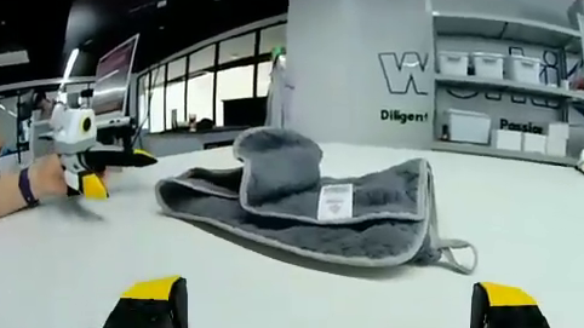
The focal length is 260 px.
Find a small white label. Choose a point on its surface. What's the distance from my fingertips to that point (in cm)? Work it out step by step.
Where the fingertips would meet: pixel (344, 272), depth ≈ 12.8 cm
Small white label: pixel (335, 205), depth ≈ 23.1 cm
Forward = object depth − fingertip depth = 23.1 − 12.8 = 10.3 cm
Right of the fingertips ≈ -0.1 cm
Down from the fingertips ≈ -2.1 cm
Distance = √(forward² + right² + down²) = √(10.3² + (-0.1)² + (-2.1)²) = 10.5 cm
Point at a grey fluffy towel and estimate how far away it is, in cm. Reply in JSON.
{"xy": [267, 201], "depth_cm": 25.4}
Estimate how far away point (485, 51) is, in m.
2.06
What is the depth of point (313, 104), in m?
2.83
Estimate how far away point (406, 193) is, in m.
0.26
